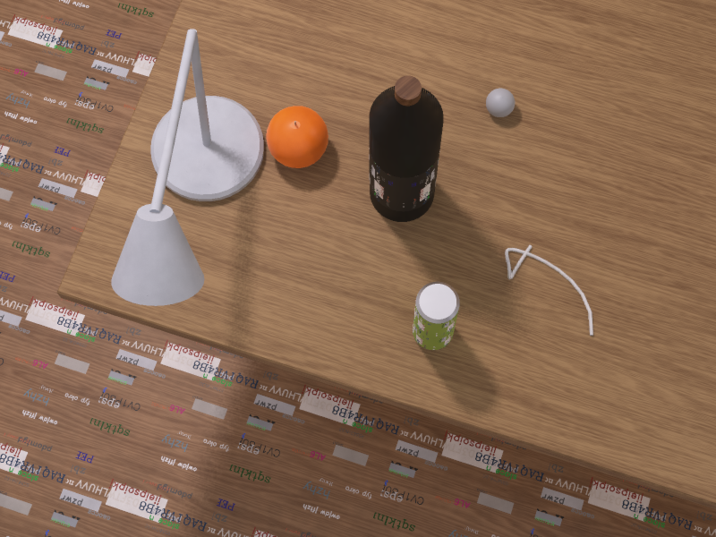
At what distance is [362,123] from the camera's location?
1.728 meters

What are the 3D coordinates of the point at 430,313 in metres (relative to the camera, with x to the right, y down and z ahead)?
(0.086, 0.054, 1.500)

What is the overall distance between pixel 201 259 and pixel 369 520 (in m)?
0.743

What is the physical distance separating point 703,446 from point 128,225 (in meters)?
0.803

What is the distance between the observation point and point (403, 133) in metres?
1.442

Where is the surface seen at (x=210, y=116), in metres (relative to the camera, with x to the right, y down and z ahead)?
(-0.202, -0.208, 1.714)

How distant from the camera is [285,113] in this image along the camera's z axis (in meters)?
1.656

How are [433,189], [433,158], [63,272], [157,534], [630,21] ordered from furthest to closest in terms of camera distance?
[63,272] → [157,534] → [630,21] → [433,189] → [433,158]

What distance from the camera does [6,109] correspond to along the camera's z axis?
246.8 centimetres

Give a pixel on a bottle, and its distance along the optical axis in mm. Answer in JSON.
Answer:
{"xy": [404, 149], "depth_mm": 1459}

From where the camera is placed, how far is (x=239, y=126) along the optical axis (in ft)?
5.606

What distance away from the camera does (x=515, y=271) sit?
1652 mm

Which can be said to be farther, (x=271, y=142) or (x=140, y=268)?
(x=271, y=142)

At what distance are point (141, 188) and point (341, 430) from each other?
73.6 centimetres

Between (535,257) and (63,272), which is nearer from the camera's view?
(535,257)

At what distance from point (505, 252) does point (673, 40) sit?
403 mm

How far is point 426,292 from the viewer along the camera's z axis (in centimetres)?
150.9

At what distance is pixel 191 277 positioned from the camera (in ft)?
4.644

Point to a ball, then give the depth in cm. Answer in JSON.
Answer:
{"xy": [500, 102], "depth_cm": 169.4}
